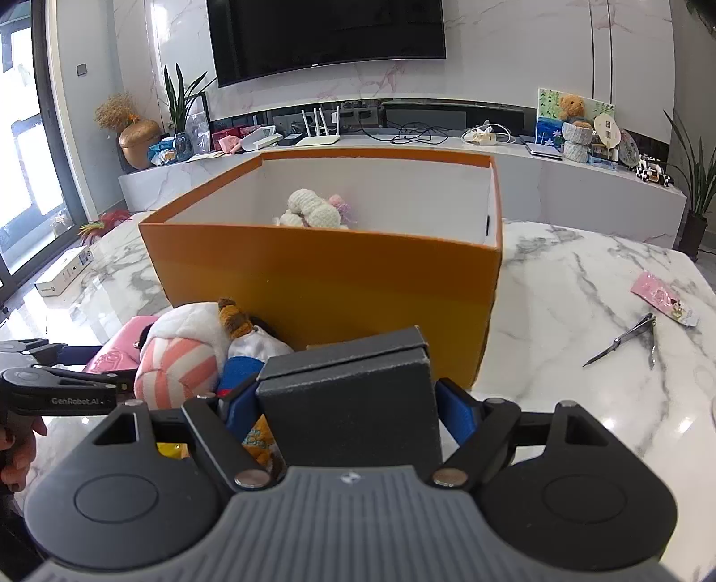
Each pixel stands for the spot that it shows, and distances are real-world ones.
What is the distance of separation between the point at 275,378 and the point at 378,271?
100 mm

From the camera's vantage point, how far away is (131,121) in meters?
1.901

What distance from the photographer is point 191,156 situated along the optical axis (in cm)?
190.4

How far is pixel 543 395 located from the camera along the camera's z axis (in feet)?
0.743

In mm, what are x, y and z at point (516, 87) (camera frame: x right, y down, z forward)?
(751, -967, 1163)

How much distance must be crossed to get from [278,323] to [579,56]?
1.644m

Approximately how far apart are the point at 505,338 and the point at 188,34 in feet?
8.144

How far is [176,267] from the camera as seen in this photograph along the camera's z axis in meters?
0.281

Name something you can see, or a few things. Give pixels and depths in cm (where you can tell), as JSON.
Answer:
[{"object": "dark grey box", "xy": [354, 394], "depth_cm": 10.9}, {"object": "cream knitted toy", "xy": [313, 211]}, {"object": "big orange box", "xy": [322, 278], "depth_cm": 21.7}, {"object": "pink packet", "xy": [662, 298]}]

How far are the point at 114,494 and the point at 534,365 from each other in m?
0.289

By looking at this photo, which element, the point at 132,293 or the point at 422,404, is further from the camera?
the point at 132,293

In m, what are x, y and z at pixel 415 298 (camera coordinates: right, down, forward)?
(0.038, -0.002, 0.197)

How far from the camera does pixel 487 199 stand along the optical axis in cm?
34.2

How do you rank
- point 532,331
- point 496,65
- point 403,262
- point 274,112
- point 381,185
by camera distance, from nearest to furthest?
point 403,262 → point 532,331 → point 381,185 → point 496,65 → point 274,112

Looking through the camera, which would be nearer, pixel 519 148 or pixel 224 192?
pixel 224 192

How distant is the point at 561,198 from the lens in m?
1.153

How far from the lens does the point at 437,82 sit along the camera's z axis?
1292 millimetres

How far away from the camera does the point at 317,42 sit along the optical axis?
1276 mm
